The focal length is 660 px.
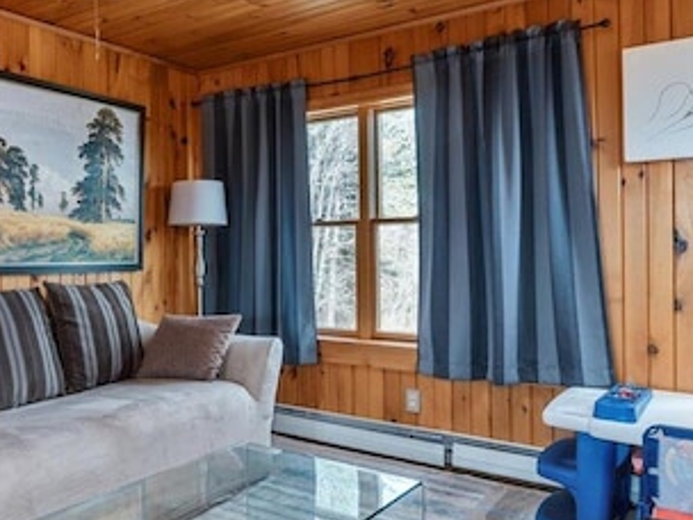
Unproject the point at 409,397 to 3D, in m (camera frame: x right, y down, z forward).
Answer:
(0.29, 0.72, 3.69)

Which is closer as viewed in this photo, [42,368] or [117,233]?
[42,368]

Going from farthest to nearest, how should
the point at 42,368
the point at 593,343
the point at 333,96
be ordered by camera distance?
the point at 333,96 → the point at 593,343 → the point at 42,368

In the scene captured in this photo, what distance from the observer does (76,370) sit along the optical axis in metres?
2.91

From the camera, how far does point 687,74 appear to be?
3.10 m

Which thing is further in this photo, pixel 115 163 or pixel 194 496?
pixel 115 163

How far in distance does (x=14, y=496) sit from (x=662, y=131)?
2902 millimetres

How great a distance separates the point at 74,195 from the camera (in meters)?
3.31

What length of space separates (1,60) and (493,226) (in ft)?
8.26

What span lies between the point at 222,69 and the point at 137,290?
5.04 feet

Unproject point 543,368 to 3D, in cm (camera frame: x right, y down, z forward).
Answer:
(84, 48, 331)

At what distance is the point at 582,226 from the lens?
3282mm

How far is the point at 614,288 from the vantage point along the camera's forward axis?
130 inches

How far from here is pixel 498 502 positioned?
10.4 ft

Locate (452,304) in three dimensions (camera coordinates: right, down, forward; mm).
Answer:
(482, 213, 3479)

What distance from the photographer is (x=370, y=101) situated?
12.5ft

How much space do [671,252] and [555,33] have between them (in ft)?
3.55

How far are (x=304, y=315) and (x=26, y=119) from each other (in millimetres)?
1870

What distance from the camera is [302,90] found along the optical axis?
152 inches

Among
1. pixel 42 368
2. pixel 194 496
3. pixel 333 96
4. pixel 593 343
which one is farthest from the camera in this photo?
pixel 333 96

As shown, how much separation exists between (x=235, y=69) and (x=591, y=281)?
7.72ft

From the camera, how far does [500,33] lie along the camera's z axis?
3.45m
